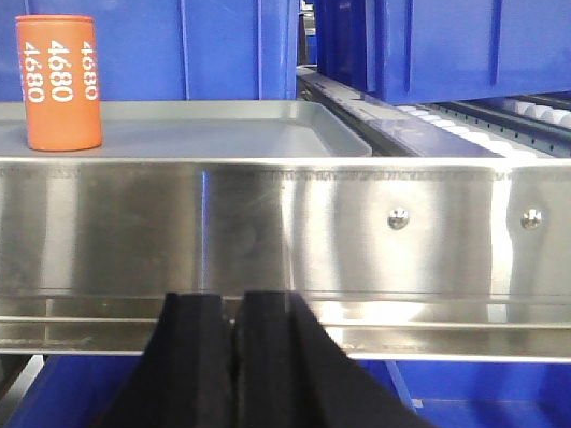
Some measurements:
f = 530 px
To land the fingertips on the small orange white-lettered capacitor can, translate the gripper 4 inches left, 1 inch up and 9 inches forward.
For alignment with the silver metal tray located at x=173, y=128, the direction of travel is left.
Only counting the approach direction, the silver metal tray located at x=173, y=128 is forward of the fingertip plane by 12 inches.
